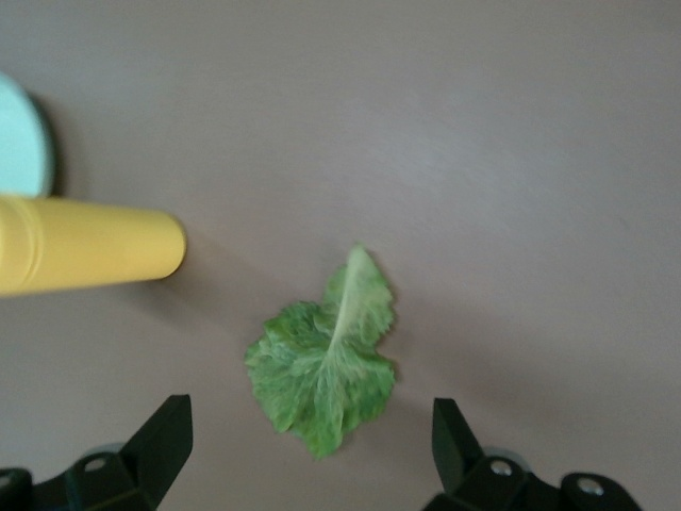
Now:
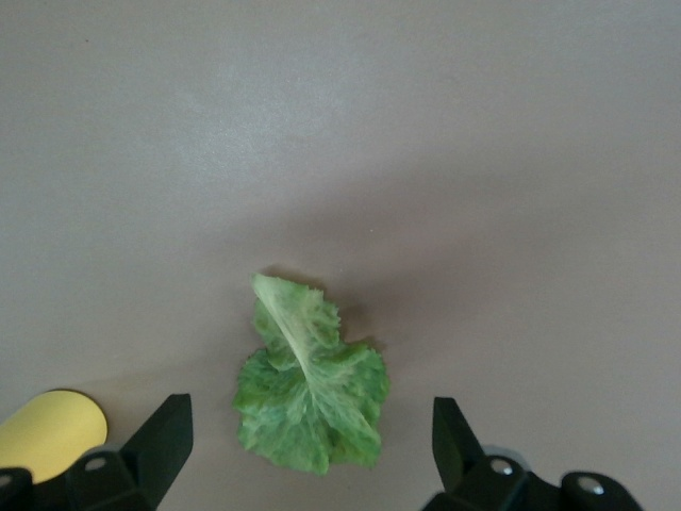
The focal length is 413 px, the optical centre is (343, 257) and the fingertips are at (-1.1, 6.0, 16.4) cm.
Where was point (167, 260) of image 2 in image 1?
[308, 190]
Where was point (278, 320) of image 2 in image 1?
[345, 290]
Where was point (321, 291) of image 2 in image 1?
[392, 297]
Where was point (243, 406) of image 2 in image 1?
[270, 329]
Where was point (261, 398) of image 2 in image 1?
[285, 336]
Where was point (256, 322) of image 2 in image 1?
[329, 281]
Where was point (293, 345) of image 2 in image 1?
[340, 317]
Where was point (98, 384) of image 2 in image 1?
[197, 235]
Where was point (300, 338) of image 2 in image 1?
[349, 316]
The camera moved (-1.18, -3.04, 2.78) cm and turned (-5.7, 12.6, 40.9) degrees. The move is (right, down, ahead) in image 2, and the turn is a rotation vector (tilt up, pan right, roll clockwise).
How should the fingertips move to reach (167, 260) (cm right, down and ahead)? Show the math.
In image 1: (308, 190)
Lens distortion: small
Without the rotation = (308, 190) rotated by (5.7, -12.6, -40.9) degrees = (166, 221)
Shift in y = 221 - 260 = -39 px
Pixels from centre = 221 - 257 = -36 px
Depth = (focal length · move down - pixels from centre · move ahead) / shift = (413 · (-3.04) - (-36) · 2.78) / (-39) = (-1255.52 - (-100.08)) / (-39) = -1155.44 / (-39) = 29.6 cm
Right of the camera = (x - centre x) · depth / focal length = (167 - 343) · 29.6 / 413 = -12.6 cm
Down from the camera = (y - centre y) · depth / focal length = (260 - 257) · 29.6 / 413 = 0.2 cm
From the fingertips = (right, down, depth) - fingertips = (-12.6, 0.2, 29.6) - (-1.1, 6.0, 16.4) = (-11.5, -5.8, 13.2) cm
Between the fingers? no
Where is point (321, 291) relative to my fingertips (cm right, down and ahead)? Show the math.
In image 1: (392, 297)
Lens distortion: small
Without the rotation = (392, 297) rotated by (5.7, -12.6, -40.9) degrees = (308, 248)
Shift in y = 248 - 291 = -43 px
Pixels from centre = 248 - 257 = -9 px
Depth = (focal length · move down - pixels from centre · move ahead) / shift = (413 · (-3.04) - (-9) · 2.78) / (-43) = (-1255.52 - (-25.02)) / (-43) = -1230.5 / (-43) = 28.6 cm
Right of the camera = (x - centre x) · depth / focal length = (321 - 343) · 28.6 / 413 = -1.5 cm
Down from the camera = (y - centre y) · depth / focal length = (291 - 257) · 28.6 / 413 = 2.4 cm
From the fingertips = (right, down, depth) - fingertips = (-1.5, 2.4, 28.6) - (-1.1, 6.0, 16.4) = (-0.4, -3.6, 12.2) cm
Between the fingers? no
